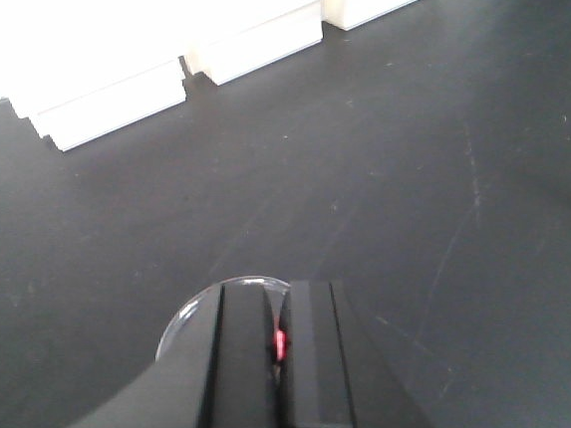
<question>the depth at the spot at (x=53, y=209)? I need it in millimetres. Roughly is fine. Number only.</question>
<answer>387</answer>
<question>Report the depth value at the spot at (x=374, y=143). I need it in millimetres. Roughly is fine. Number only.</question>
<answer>366</answer>
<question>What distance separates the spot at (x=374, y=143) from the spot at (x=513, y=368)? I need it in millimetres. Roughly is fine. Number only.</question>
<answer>191</answer>
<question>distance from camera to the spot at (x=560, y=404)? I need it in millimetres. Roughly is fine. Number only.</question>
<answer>206</answer>
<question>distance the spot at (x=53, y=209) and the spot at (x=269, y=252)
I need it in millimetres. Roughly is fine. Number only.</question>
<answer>194</answer>
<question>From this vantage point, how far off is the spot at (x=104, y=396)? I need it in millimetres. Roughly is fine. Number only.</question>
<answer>252</answer>
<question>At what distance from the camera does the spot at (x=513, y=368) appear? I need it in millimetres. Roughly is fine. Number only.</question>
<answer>221</answer>
